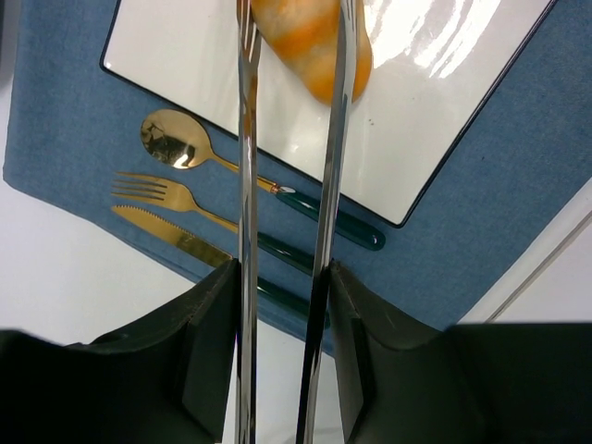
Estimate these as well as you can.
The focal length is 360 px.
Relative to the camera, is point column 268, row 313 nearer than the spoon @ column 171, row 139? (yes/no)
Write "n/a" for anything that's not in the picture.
no
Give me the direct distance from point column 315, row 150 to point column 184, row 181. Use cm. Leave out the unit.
10.2
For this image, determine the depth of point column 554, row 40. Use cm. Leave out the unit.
18.7
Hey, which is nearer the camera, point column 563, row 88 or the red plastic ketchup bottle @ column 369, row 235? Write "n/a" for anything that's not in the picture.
n/a
